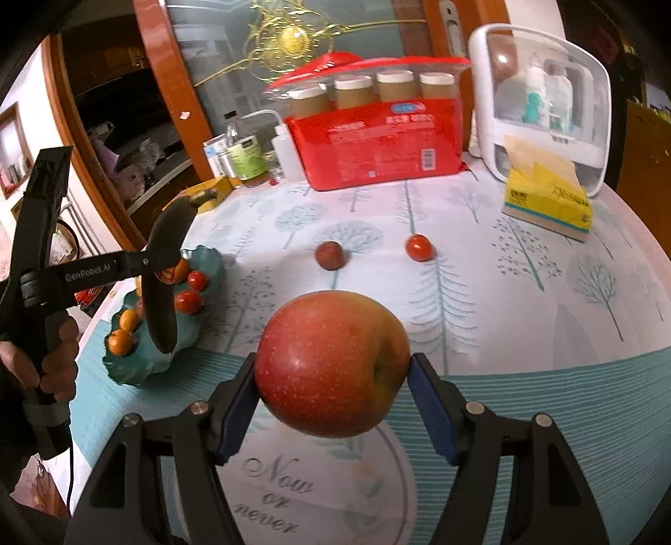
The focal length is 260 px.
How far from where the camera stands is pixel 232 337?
25.5cm

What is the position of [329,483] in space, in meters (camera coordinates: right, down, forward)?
(-0.005, 0.136, 0.142)

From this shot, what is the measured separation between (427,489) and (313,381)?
127mm

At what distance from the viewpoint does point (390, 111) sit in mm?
308

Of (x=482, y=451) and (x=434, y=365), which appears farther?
(x=434, y=365)

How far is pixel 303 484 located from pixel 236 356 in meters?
0.140

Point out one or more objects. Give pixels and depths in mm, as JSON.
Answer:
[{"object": "plate", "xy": [183, 328], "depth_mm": 274}, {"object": "red apple", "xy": [331, 362], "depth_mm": 89}, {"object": "cherry tomato", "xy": [419, 247], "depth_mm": 254}, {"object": "banana", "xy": [162, 311], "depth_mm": 184}, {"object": "yellow tissue pack", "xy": [549, 197], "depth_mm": 224}, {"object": "dark red fruit", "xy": [330, 255], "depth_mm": 273}]

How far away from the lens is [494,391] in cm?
15.7

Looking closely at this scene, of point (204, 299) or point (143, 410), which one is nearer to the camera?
point (143, 410)

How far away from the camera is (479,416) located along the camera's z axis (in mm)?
68

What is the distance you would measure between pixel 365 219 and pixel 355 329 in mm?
276

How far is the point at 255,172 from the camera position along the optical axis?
1.759ft

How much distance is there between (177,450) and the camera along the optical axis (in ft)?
0.172

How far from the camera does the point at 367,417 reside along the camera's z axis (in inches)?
3.61

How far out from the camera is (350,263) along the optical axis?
29.1 centimetres

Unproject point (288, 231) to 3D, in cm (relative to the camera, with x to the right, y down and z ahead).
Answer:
(-7.1, -8.5, 37.0)

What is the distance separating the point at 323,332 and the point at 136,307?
39.7 cm

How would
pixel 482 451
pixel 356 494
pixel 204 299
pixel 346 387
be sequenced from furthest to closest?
pixel 204 299 → pixel 356 494 → pixel 346 387 → pixel 482 451
